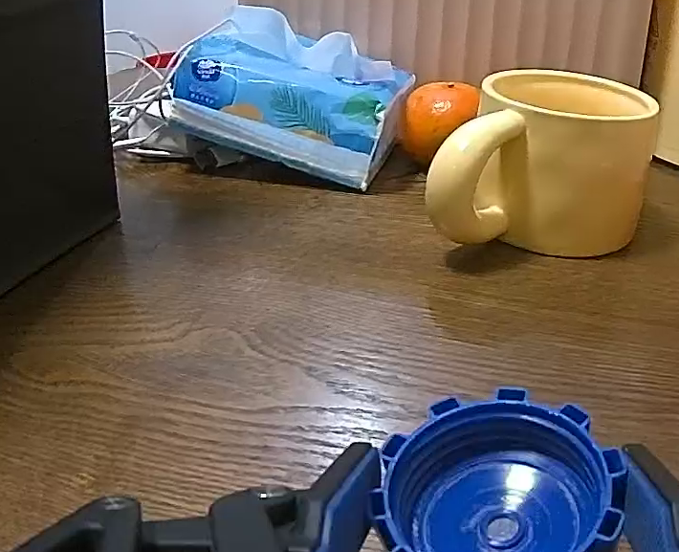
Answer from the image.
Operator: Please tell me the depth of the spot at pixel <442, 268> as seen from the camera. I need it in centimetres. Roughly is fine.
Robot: 35 cm.
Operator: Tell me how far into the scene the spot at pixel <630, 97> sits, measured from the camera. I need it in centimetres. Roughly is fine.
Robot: 37 cm.
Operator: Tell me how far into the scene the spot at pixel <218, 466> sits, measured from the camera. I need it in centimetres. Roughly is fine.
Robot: 23 cm.
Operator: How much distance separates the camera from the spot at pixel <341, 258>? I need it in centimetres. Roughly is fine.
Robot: 35 cm.
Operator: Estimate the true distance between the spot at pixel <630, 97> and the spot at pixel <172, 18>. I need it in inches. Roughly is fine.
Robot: 111 in.
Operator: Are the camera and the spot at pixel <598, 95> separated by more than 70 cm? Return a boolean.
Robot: False
